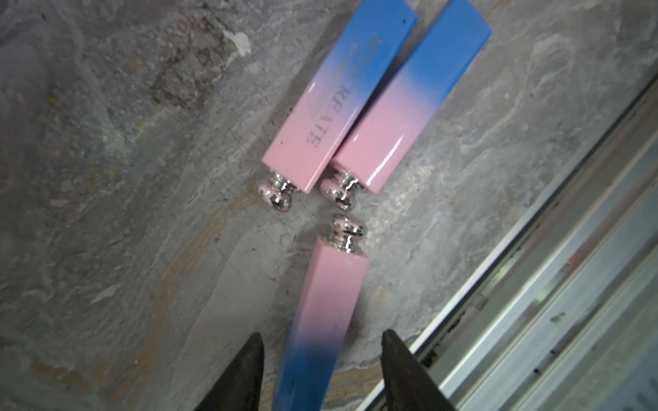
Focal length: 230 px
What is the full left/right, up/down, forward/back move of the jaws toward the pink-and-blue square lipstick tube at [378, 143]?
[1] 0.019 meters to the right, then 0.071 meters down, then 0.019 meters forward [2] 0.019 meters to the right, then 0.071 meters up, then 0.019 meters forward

2

